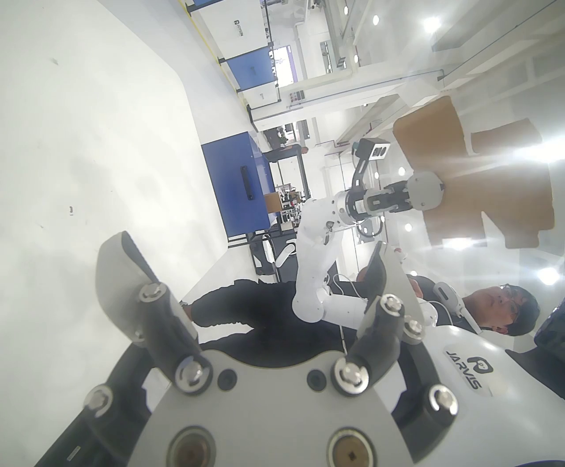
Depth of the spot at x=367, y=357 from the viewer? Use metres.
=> 0.07 metres
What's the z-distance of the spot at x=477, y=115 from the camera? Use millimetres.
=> 3936 millimetres
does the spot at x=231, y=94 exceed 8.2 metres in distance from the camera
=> no
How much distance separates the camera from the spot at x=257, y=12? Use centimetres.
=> 318 centimetres
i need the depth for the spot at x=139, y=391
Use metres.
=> 0.07 metres
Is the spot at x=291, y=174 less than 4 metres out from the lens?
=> no
